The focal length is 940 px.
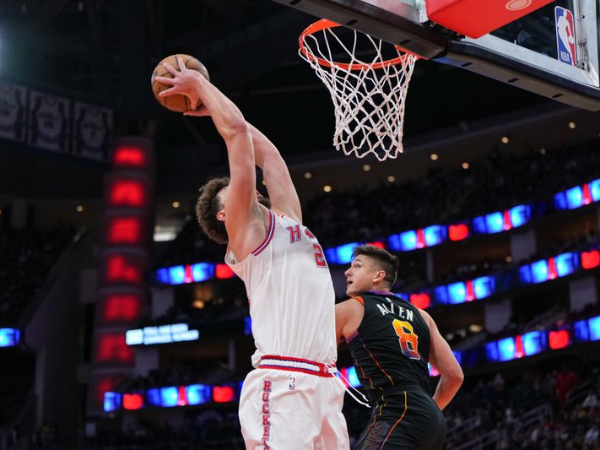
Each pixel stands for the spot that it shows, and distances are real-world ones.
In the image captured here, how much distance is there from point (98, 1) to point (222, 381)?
15043 mm

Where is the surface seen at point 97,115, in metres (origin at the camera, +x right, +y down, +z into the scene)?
(-7.75, -4.20, 36.26)

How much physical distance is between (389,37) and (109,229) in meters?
32.5

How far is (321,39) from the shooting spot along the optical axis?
2498cm

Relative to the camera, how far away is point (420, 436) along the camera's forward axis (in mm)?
5706

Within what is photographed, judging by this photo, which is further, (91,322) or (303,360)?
(91,322)

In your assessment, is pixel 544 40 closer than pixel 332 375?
No

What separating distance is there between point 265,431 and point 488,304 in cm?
3025

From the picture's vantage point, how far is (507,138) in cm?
3761

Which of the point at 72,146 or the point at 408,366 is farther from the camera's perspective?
the point at 72,146

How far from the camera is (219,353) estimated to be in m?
38.9

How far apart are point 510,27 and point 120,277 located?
31.6 m

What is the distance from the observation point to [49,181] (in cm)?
4243

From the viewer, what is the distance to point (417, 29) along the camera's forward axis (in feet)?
19.6

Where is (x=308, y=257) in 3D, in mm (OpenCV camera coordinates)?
(42, 161, 4738)

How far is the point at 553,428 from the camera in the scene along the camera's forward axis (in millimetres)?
22720

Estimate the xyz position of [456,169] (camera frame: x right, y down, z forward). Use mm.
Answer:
(6479, -2311, 39107)

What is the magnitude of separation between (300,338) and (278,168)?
3.52 ft

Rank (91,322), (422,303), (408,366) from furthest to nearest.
(91,322)
(422,303)
(408,366)

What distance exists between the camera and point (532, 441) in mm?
22103

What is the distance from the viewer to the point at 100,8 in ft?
120

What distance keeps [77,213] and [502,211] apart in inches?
806

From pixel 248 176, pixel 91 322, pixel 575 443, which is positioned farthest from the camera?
pixel 91 322
